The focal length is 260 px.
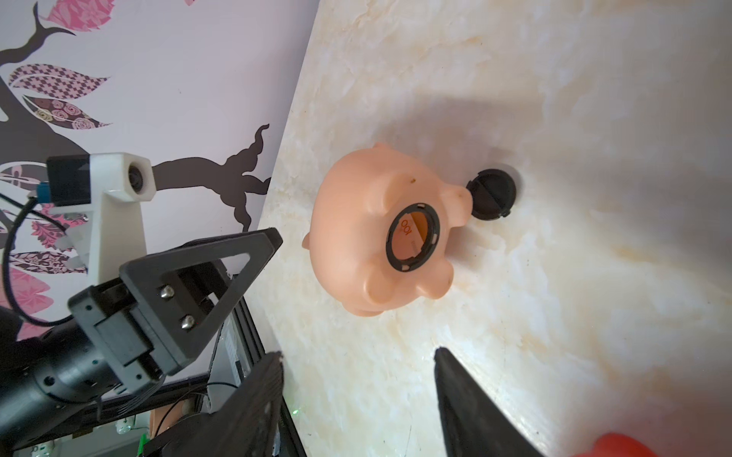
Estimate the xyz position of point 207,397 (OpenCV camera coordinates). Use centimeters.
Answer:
(-36.4, 40.5, 62.6)

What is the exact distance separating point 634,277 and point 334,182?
0.172 meters

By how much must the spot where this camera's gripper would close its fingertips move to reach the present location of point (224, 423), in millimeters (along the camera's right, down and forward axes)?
(-33, -4, -32)

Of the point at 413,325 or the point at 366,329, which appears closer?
the point at 413,325

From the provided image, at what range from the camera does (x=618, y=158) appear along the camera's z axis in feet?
0.466

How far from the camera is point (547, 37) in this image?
173 millimetres

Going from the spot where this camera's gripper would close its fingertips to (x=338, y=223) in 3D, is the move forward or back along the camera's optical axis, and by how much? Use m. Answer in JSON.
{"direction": "forward", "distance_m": 0.063}

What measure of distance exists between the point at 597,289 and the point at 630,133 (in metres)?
0.082

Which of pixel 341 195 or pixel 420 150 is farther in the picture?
pixel 420 150

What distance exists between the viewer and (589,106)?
0.504 ft

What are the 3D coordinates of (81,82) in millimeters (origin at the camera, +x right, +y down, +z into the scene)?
(-370, -172, 343)

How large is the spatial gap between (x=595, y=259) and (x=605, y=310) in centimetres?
2.6

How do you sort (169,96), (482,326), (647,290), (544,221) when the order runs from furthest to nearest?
(169,96) > (482,326) > (544,221) > (647,290)

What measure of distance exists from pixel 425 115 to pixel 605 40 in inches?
4.81

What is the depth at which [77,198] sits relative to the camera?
16.2cm

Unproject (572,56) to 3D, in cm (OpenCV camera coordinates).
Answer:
(13.7, -9.6, 16.2)

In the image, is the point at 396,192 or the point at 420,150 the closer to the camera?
the point at 396,192

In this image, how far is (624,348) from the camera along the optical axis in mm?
134

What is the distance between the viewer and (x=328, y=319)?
32.0 cm

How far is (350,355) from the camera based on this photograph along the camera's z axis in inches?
11.16

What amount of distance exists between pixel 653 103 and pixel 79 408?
0.377m

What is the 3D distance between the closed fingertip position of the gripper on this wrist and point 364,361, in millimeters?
193

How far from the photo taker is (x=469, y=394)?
0.236ft

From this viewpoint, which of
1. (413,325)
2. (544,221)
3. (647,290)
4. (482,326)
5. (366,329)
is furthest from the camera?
(366,329)

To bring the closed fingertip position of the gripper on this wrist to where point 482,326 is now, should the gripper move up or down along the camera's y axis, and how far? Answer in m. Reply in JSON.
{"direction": "down", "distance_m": 0.022}

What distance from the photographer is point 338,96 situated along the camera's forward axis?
13.74 inches

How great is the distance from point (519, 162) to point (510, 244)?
0.054m
